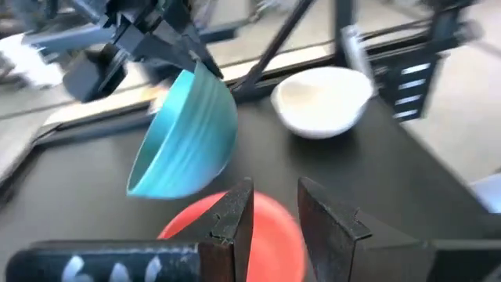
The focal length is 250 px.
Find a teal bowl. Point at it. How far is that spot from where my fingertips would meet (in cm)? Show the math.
Where the fingertips would meet: pixel (276, 187), depth ~ 11.0 cm
Teal bowl: pixel (183, 157), depth ~ 21.2 cm
Forward = object depth - fingertip depth = 21.2 - 11.0 = 10.2 cm
Right of the fingertips ~ -6.8 cm
Down from the fingertips ~ -0.8 cm
Straight-line distance = sqrt(forward**2 + right**2 + down**2) = sqrt(10.2**2 + (-6.8)**2 + (-0.8)**2) = 12.3 cm
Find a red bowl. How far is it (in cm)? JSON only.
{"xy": [277, 263], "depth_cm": 27.8}
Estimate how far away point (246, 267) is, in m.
0.082
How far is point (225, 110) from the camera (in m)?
0.237
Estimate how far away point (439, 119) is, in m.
1.581
